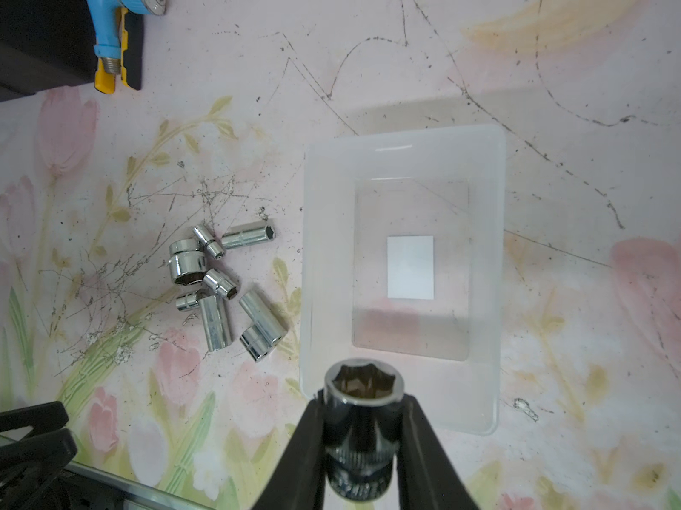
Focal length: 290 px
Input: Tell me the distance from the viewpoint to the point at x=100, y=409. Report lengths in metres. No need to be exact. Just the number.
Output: 0.35
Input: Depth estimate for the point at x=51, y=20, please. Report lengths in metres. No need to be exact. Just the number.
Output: 0.30
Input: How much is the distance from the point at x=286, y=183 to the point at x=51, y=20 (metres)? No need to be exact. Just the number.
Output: 0.29
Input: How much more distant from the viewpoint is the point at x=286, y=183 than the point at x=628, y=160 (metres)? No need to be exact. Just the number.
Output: 0.09
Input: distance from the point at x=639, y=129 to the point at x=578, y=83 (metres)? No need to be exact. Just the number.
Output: 0.05
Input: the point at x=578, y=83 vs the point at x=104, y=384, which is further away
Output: point at x=104, y=384
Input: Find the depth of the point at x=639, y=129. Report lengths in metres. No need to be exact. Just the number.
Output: 0.17
